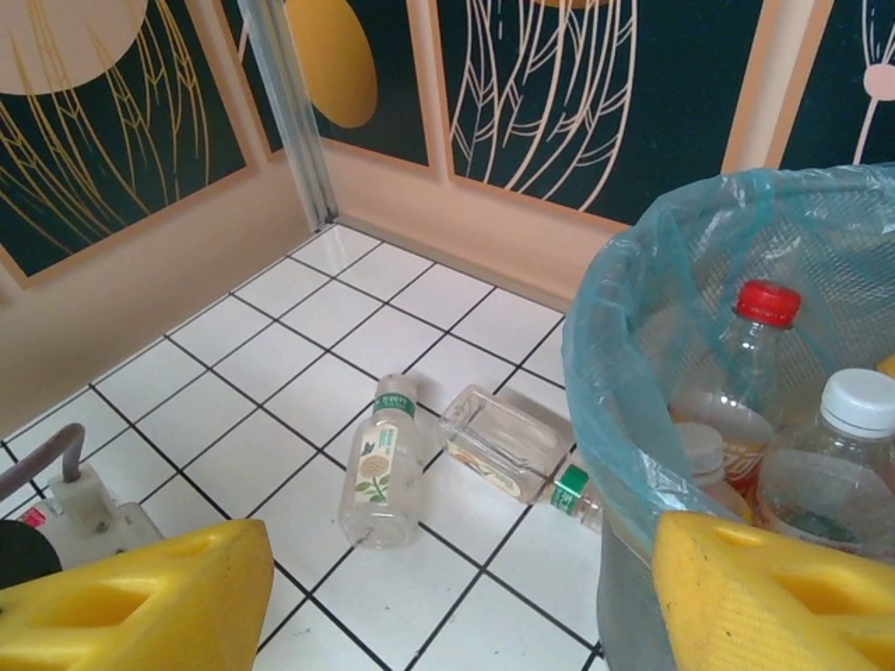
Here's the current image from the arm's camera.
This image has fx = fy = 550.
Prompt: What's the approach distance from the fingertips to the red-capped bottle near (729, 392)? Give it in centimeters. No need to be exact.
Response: 22 centimeters from the fingertips.

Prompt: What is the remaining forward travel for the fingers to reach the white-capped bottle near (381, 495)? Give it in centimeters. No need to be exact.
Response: I'd say 27 centimeters.

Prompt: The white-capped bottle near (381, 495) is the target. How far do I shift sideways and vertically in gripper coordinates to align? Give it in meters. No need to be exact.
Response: Move the gripper 0.05 meters left and 0.23 meters down.

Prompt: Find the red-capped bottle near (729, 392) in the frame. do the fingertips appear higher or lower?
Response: In the frame, the fingertips appear lower than the red-capped bottle near (729, 392).

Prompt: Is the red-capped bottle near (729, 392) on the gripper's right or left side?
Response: From what I can see, right.

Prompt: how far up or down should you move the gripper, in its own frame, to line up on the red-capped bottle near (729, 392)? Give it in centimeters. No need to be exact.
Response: In the gripper's frame, the vertical correction needed to align with the red-capped bottle near (729, 392) is 11 centimeters down.

